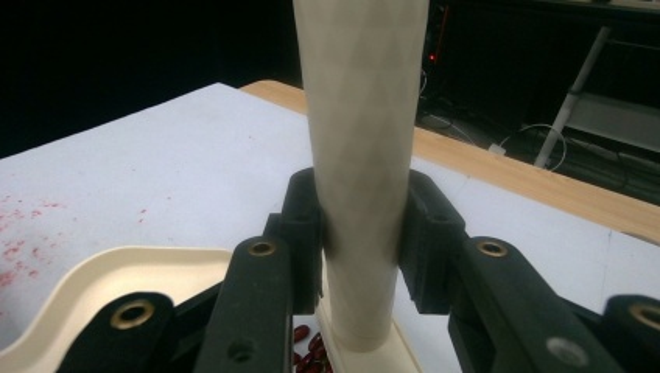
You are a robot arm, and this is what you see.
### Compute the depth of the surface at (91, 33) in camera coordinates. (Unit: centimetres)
~91.2 centimeters

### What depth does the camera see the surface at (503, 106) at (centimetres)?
~158.7 centimeters

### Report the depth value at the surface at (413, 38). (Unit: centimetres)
~6.0 centimeters

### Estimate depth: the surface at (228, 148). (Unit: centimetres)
~37.2 centimeters

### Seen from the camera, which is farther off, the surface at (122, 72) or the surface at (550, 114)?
The surface at (550, 114)

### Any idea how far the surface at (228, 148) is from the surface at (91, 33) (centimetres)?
~84.8 centimeters

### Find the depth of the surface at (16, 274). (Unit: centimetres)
~23.6 centimeters

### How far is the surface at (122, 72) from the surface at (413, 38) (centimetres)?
~118.7 centimeters

